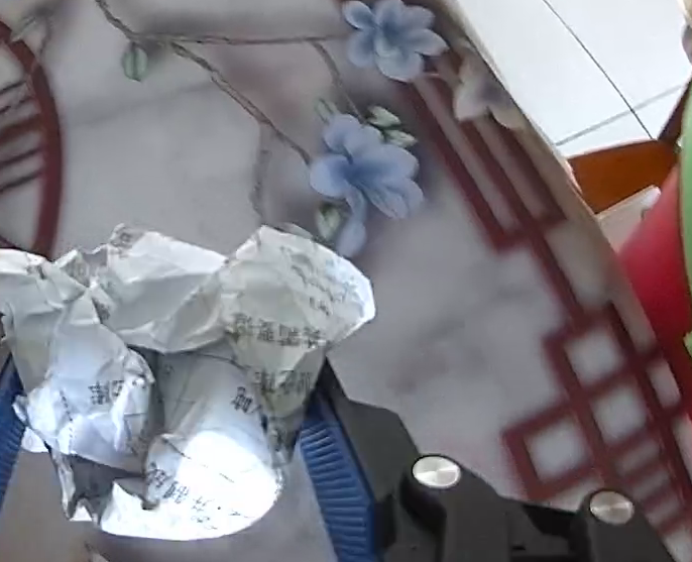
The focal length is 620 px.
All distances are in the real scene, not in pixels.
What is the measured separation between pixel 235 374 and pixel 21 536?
0.212 metres

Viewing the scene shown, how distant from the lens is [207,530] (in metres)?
0.111

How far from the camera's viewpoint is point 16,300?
0.322ft

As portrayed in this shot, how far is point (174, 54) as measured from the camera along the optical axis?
13.16 inches

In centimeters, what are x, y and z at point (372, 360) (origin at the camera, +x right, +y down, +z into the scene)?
(1.3, 3.4, 27.1)

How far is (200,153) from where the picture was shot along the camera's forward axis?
0.310m

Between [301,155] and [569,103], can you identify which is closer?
[301,155]

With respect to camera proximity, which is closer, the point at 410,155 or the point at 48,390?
the point at 48,390

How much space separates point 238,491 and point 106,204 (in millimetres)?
235

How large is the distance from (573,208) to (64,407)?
0.850ft

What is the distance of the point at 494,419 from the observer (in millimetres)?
260

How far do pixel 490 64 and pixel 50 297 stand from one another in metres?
0.296

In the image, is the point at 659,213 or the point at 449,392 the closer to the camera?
the point at 449,392

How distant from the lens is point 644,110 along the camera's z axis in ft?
3.968

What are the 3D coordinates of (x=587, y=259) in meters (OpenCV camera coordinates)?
(0.117, -0.007, 0.283)

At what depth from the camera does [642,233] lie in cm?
32.0

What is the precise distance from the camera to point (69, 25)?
1.143 ft

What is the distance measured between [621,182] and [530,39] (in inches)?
28.97

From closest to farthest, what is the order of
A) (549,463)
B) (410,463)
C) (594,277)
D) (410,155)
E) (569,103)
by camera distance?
(410,463), (549,463), (594,277), (410,155), (569,103)

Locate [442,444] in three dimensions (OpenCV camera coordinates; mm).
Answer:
(43, 69, 257)

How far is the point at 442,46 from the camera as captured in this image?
1.082 feet

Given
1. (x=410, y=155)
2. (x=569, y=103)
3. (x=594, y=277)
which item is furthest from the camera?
(x=569, y=103)

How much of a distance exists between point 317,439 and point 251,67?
27.0cm
